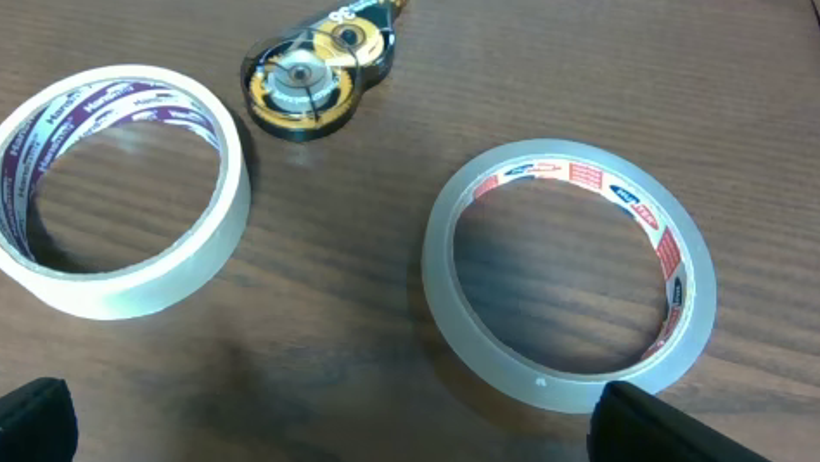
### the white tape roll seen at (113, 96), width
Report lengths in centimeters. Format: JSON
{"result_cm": 8.8}

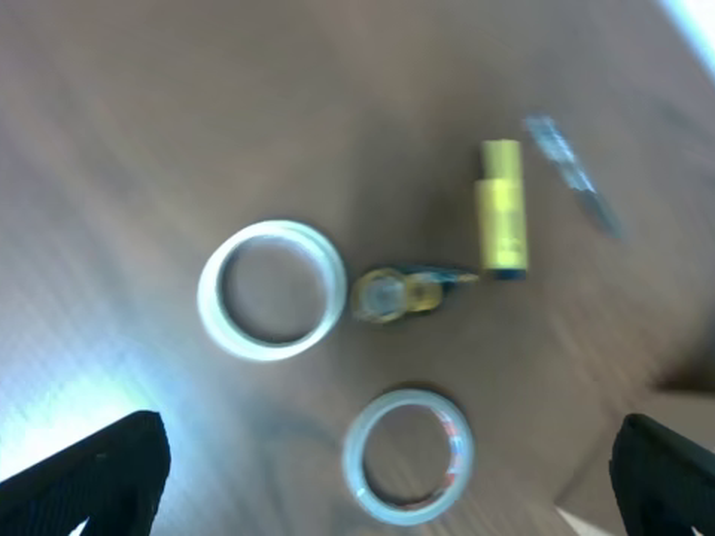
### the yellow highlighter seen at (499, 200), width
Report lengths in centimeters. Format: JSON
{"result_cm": 3.7}

